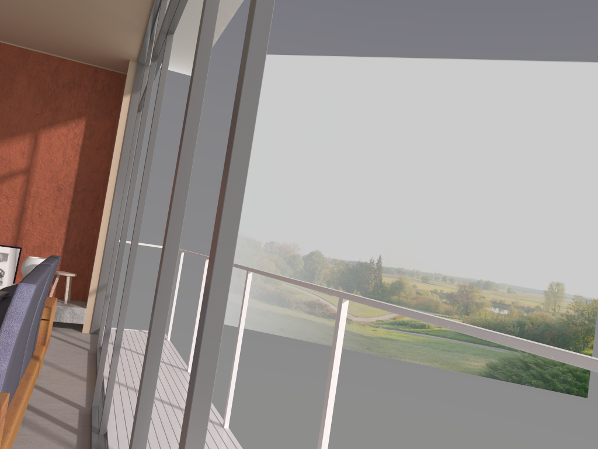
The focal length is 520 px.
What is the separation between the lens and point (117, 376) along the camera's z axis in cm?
400

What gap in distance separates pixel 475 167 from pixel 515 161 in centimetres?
151

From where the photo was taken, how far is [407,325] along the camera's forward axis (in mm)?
21160

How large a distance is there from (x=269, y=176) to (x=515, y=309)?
11745mm

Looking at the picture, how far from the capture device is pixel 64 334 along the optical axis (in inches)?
219

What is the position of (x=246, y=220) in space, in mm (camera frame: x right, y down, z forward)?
(-2430, -201, 23813)

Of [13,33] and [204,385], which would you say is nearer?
[204,385]

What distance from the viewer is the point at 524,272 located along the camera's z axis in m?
20.1

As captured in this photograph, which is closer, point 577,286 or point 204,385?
point 204,385

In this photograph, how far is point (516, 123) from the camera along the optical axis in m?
20.7

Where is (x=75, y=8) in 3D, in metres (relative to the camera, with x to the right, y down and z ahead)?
(-2.07, -2.00, 4.79)

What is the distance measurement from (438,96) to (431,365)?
1108 centimetres

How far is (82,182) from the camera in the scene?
250 inches

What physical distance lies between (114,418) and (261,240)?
20385 mm

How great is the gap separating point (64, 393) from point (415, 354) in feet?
61.9

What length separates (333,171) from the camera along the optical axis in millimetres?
22797

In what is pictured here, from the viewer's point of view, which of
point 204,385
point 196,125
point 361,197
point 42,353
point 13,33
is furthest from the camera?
point 361,197

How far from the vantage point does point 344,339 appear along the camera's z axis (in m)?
21.9

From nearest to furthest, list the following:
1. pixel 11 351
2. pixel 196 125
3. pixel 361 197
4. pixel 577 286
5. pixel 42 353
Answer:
pixel 196 125, pixel 11 351, pixel 42 353, pixel 577 286, pixel 361 197

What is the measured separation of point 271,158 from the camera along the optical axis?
2375 centimetres

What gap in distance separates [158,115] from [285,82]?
2178 centimetres

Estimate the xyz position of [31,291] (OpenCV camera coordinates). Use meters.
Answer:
(-1.05, 0.26, 2.04)
